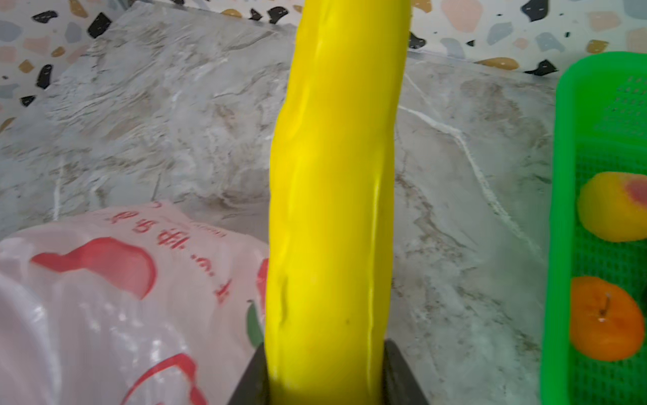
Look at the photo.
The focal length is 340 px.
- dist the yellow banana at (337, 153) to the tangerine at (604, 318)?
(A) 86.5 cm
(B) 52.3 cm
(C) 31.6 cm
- C
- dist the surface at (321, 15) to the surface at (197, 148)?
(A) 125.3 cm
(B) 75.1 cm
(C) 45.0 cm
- C
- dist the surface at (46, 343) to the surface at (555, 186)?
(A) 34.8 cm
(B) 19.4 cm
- A
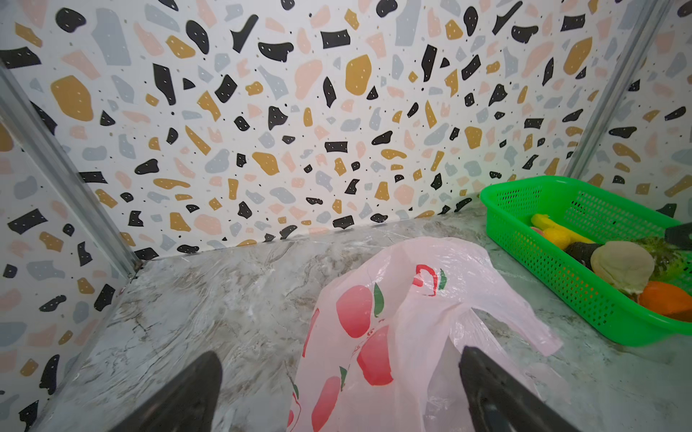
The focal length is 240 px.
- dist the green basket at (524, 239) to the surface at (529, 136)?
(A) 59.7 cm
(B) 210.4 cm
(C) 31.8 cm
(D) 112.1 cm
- C
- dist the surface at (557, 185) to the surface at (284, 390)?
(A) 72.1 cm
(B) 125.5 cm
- A
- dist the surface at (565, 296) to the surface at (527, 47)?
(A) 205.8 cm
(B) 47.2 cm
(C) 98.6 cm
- B
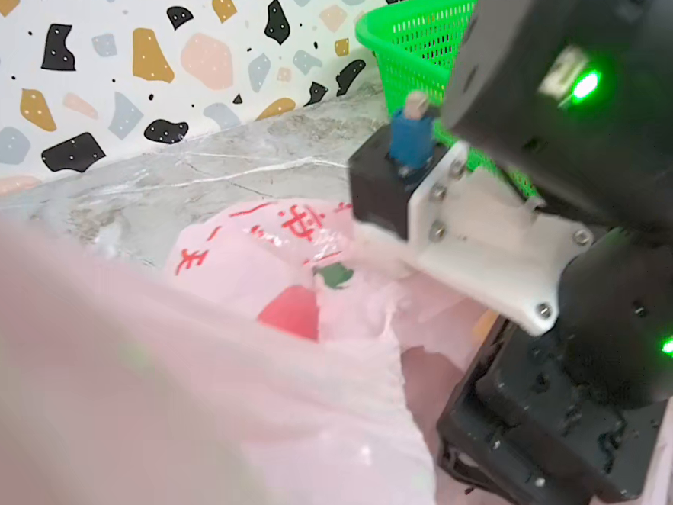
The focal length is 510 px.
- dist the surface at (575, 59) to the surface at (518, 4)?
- 1.2 cm.
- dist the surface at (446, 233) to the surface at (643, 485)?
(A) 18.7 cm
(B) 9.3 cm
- B
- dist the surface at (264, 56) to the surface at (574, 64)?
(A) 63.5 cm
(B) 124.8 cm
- A
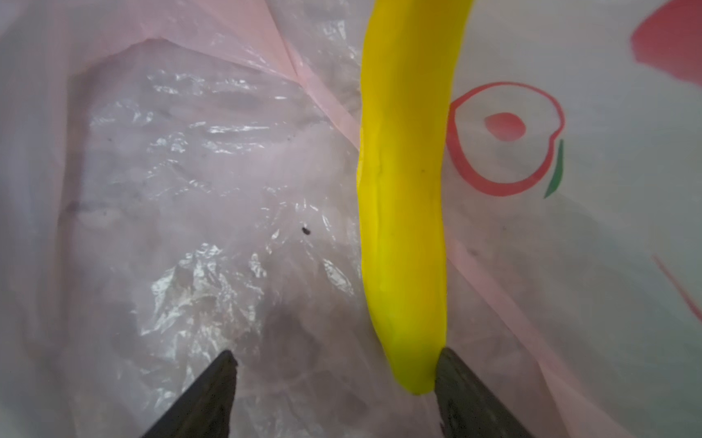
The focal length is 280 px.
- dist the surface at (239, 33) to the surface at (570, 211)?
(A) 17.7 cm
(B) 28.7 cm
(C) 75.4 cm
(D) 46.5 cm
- A
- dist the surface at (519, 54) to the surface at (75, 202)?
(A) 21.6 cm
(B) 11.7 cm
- A
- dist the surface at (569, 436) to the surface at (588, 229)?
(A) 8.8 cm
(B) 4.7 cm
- A
